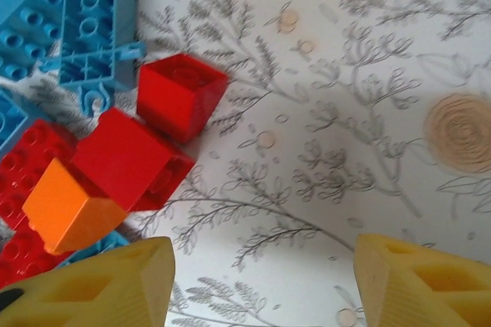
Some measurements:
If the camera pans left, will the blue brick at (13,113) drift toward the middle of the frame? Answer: yes
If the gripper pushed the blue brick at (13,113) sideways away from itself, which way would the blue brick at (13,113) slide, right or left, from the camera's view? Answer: left
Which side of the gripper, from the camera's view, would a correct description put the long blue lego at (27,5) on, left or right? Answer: left
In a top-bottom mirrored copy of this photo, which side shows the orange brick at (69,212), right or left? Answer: left
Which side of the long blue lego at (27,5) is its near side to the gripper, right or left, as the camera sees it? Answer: right
